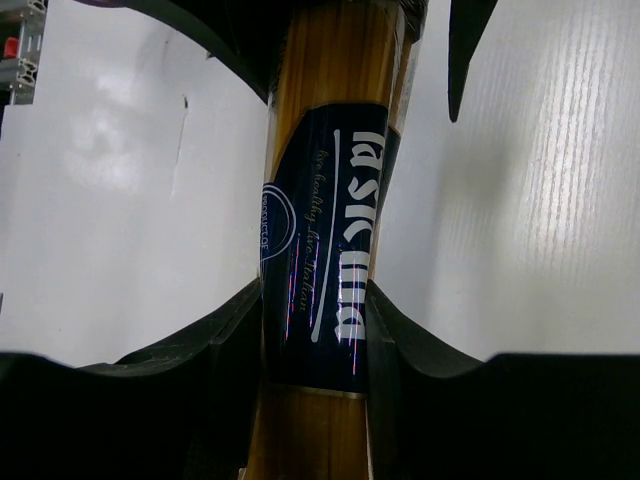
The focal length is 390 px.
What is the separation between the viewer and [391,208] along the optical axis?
343 millimetres

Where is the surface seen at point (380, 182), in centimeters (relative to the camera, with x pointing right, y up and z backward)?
(1.9, 2.0, -14.5)

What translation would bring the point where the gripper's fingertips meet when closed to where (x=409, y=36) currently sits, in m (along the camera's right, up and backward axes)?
(0.041, 0.106, -0.019)

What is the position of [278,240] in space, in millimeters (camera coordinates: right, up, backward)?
(-18, -1, -137)

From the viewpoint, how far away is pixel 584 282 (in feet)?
0.902

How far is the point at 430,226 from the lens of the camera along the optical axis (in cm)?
32.7

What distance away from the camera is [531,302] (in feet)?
0.948

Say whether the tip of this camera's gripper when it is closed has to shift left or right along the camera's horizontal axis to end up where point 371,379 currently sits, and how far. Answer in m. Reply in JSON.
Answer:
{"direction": "right", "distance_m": 0.018}

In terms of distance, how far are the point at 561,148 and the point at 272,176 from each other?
243mm

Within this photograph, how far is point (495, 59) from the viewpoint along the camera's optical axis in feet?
1.025

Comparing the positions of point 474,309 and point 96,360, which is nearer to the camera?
point 474,309

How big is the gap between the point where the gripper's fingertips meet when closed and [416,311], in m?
0.199

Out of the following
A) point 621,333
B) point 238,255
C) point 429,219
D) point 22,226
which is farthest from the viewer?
point 22,226

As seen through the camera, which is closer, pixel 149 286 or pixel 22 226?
pixel 149 286

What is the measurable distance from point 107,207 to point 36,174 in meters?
0.191

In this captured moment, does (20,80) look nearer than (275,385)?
No

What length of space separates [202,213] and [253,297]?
13.53 inches

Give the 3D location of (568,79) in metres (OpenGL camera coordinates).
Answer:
(0.178, 0.117, -0.288)

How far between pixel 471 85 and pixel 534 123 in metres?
0.059

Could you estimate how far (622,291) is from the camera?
0.868 feet

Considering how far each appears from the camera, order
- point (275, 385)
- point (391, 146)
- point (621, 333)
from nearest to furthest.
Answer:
point (275, 385) < point (391, 146) < point (621, 333)

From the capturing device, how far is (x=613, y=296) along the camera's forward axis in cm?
26.7

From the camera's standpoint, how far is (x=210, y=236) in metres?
0.433

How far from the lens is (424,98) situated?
1.104 ft

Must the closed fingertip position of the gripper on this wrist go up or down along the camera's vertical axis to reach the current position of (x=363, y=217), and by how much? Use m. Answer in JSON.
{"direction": "up", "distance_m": 0.026}

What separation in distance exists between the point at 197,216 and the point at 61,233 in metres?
0.269

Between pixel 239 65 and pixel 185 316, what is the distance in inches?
13.17
